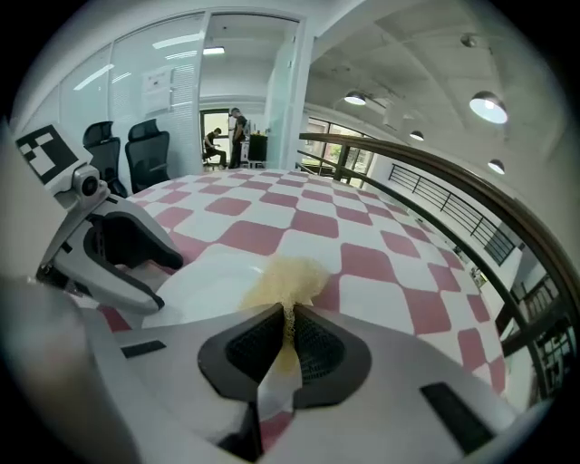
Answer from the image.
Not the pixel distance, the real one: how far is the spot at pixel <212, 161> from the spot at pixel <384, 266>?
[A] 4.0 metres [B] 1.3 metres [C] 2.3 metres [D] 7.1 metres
[A] 4.0 metres

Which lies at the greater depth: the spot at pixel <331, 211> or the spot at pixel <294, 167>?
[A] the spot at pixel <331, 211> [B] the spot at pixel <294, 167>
[B] the spot at pixel <294, 167>

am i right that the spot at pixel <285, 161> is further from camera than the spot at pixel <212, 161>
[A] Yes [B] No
[B] No

